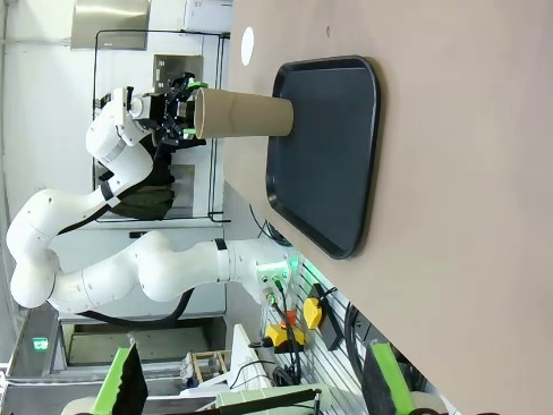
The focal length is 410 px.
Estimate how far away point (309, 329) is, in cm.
97.1
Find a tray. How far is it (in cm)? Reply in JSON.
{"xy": [320, 167], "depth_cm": 59.2}
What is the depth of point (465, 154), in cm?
32.1
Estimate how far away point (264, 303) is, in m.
1.105
